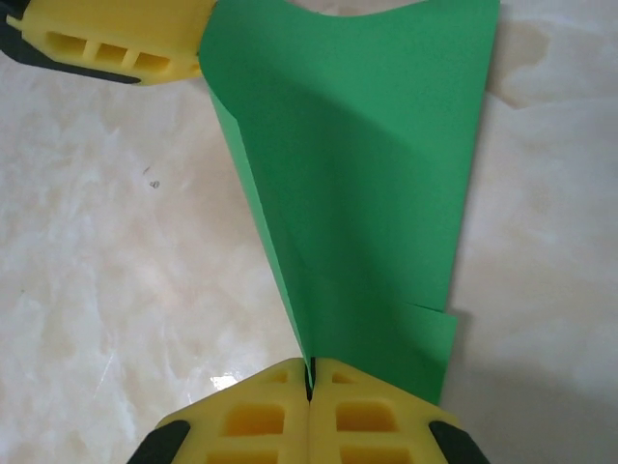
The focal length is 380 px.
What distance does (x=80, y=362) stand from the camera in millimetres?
145

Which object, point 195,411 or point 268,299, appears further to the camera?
point 268,299

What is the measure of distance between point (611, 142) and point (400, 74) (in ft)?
0.201

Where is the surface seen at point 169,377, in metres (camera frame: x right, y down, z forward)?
(-0.047, 0.048, 0.127)

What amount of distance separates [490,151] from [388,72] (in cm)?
4.2

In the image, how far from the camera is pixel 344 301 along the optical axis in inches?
4.29

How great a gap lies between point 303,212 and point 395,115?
0.136ft

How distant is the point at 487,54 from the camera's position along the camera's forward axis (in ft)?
0.374

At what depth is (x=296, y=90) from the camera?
5.32 inches

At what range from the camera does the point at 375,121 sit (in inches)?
4.74

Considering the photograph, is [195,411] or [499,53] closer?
[195,411]

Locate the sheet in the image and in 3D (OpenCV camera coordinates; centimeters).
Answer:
[367,193], at (1.8, -1.3, 11.6)

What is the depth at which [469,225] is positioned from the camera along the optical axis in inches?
4.11

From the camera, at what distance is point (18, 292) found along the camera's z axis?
0.173m

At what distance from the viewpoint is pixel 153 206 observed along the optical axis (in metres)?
0.155

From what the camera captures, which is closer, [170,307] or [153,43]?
[153,43]

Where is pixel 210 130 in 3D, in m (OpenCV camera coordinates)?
(-0.040, -0.043, 0.155)

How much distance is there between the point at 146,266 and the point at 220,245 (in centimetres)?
3.4
